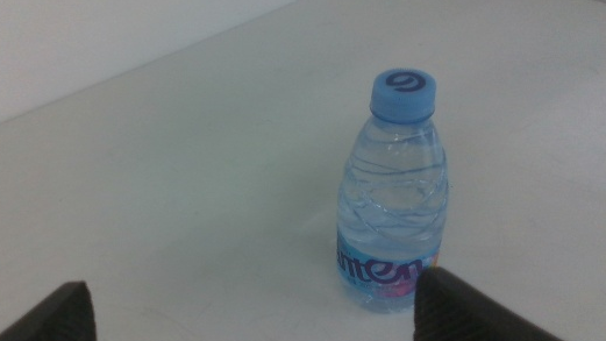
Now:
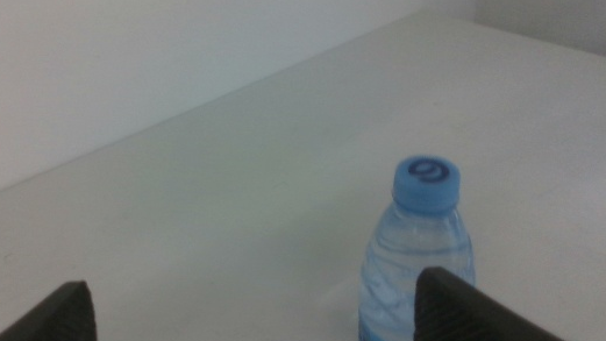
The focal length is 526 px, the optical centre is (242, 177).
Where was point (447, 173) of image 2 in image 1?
[423, 84]
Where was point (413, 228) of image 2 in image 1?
[390, 140]
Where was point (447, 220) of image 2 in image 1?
[423, 133]
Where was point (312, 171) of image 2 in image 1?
[295, 109]
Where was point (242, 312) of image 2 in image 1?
[226, 239]
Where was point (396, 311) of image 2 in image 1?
[373, 223]
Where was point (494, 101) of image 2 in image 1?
[476, 41]
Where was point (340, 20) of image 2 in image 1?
out of view
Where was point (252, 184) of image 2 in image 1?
[237, 122]
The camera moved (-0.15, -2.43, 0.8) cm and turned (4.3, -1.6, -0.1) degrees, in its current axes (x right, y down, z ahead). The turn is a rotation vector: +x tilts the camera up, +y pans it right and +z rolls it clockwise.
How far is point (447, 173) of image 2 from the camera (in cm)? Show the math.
Same point in image 1: (423, 84)
Lens distortion: small
With the camera's turn undone = (423, 84) rotated by (-4.3, 1.6, 0.1) degrees = (438, 124)
Shift in y = 124 - 173 = -49 px
Pixels from centre = 124 - 177 = -53 px
Depth = (focal length · move down - pixels from centre · move ahead) / shift = (526 · (-2.43) - (-53) · 0.8) / (-49) = (-1278.18 - (-42.4)) / (-49) = -1235.78 / (-49) = 25.2 cm
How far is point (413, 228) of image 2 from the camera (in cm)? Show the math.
Same point in image 1: (390, 140)
Lens distortion: small
With the camera's turn undone = (390, 140) rotated by (-4.3, 1.6, 0.1) degrees = (406, 180)
Shift in y = 180 - 228 = -48 px
Pixels from centre = 180 - 177 = 3 px
Depth = (focal length · move down - pixels from centre · move ahead) / shift = (526 · (-2.43) - 3 · 0.8) / (-48) = (-1278.18 - 2.4) / (-48) = -1280.58 / (-48) = 26.7 cm
